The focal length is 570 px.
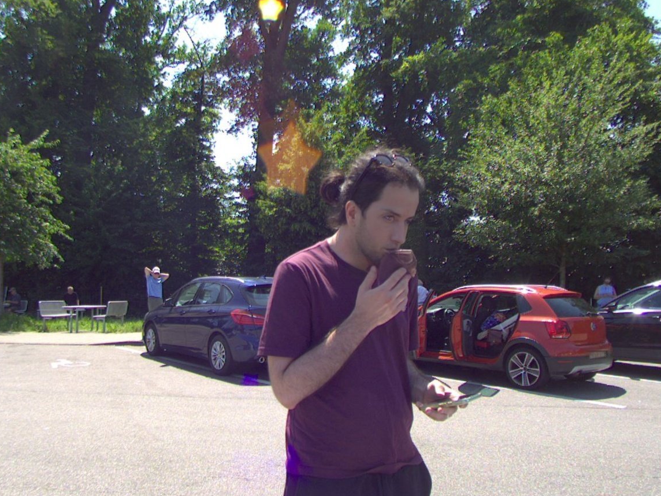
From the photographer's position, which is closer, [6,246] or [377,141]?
[377,141]

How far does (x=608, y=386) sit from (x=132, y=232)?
72.0 ft

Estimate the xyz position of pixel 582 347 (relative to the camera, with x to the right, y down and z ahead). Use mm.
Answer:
(3427, 1341, 8505)

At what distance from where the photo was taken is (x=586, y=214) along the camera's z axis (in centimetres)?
1766

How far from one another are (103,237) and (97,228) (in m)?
3.63

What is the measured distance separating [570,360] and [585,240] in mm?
11092

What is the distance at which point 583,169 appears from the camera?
19.2 metres

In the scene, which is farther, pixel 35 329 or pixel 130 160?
pixel 130 160

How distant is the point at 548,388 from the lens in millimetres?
8664

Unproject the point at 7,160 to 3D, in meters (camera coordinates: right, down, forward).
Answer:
(-9.88, -2.62, 16.47)

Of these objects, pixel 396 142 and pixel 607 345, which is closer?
pixel 396 142

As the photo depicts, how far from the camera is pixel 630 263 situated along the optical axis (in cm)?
2195

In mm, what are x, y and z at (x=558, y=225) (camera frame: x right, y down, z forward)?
(6779, -618, 18747)

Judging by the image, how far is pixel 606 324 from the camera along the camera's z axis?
358 inches

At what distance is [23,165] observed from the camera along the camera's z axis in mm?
16810

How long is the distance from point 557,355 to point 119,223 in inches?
1010

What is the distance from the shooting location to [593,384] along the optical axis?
912 cm

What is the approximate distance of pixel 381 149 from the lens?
1.63 metres

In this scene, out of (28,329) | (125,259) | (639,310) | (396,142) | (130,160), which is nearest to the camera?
(396,142)

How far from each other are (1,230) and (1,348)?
679cm

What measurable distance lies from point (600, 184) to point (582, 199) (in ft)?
2.37

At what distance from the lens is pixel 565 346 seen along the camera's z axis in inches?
332

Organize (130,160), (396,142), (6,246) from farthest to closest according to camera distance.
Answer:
(130,160)
(6,246)
(396,142)
